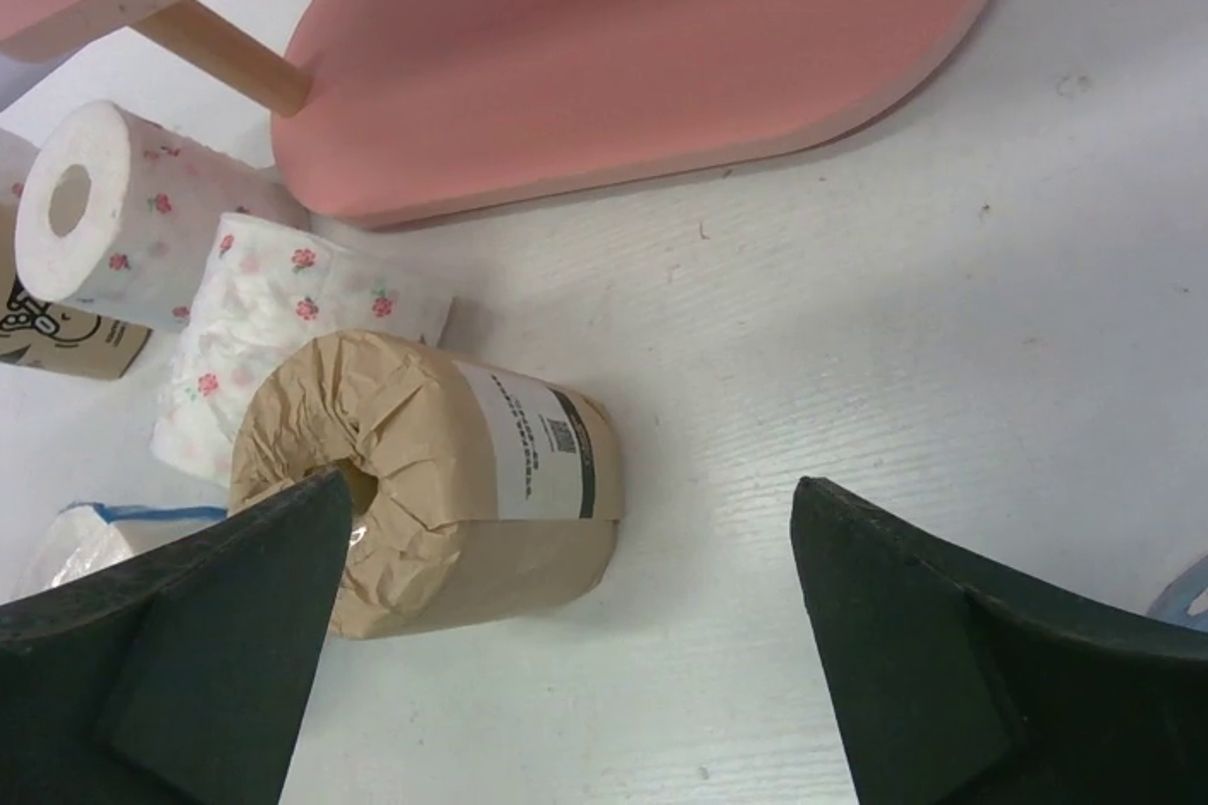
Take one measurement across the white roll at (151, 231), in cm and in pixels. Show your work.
Real size ≈ 10.3 cm
Edge pixels: (113, 316), (193, 142)
Size in pixels = √((193 − 113)² + (316 − 142)²) = 192 px
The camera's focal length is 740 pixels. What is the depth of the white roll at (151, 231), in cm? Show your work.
Distance from the camera = focal length × real size ÷ size in pixels = 740 × 10.3 ÷ 192 = 39.7 cm
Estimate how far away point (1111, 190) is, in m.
0.256
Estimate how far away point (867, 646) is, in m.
0.109
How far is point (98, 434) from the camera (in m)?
0.537
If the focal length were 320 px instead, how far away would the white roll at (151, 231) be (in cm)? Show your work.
Distance from the camera = focal length × real size ÷ size in pixels = 320 × 10.3 ÷ 192 = 17.2 cm
